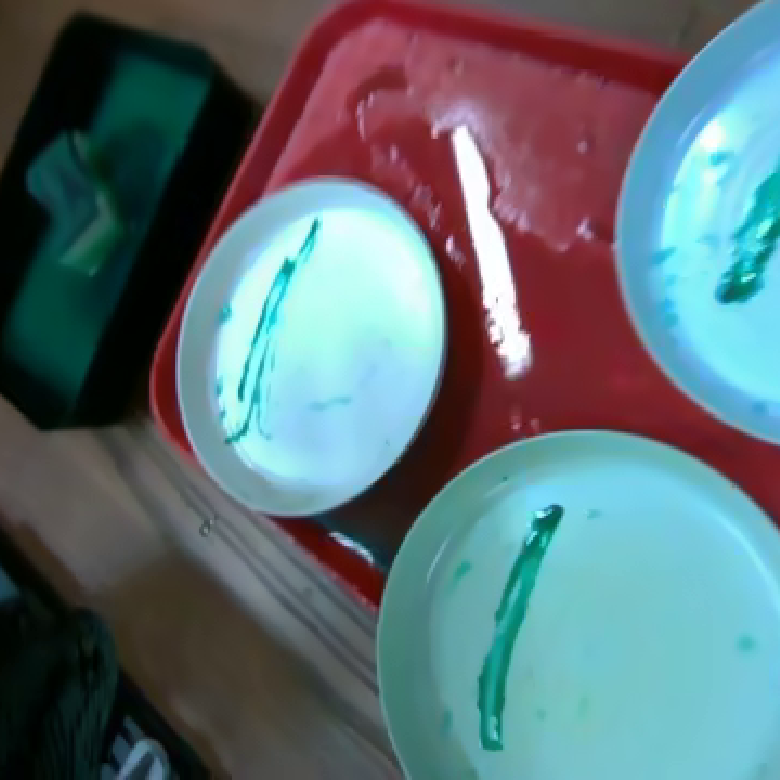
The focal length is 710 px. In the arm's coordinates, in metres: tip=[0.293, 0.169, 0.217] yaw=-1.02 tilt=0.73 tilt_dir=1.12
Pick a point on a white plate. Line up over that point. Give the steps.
White plate: at (670, 596)
Going straight down, the gripper lands at: (685, 554)
Offset right in the picture ≈ -0.007 m
Offset up in the picture ≈ -0.018 m
Picture right, in the arm's axes = (cos(yaw), sin(yaw)) = (cos(-1.02), sin(-1.02)) = (0.523, -0.852)
Picture up, in the arm's axes = (-sin(yaw), cos(yaw)) = (0.852, 0.523)
Move = offset right · picture right + offset up · picture up = -0.007 · (0.523, -0.852) + (-0.018) · (0.852, 0.523) = (-0.019, -0.003) m
Goal = tip + move = (0.293, 0.169) + (-0.019, -0.003) = (0.274, 0.166) m
Distance to move = √((-0.019)² + (-0.003)²) = 0.019 m
Lined up to begin with (within 0.02 m)? 0.019 < 0.02, so yes
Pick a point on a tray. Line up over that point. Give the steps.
Tray: at (410, 72)
Going straight down, the gripper lands at: (685, 554)
Offset right in the picture ≈ -0.137 m
Offset up in the picture ≈ 0.260 m
Picture right, in the arm's axes = (cos(yaw), sin(yaw)) = (cos(-1.02), sin(-1.02)) = (0.523, -0.852)
Picture up, in the arm's axes = (-sin(yaw), cos(yaw)) = (0.852, 0.523)
Move = offset right · picture right + offset up · picture up = -0.137 · (0.523, -0.852) + 0.260 · (0.852, 0.523) = (0.150, 0.253) m
Goal = tip + move = (0.293, 0.169) + (0.150, 0.253) = (0.443, 0.422) m
Distance to move = √(0.150² + 0.253²) = 0.294 m
Lined up to begin with (within 0.02 m)? 0.294 ≥ 0.02, so no
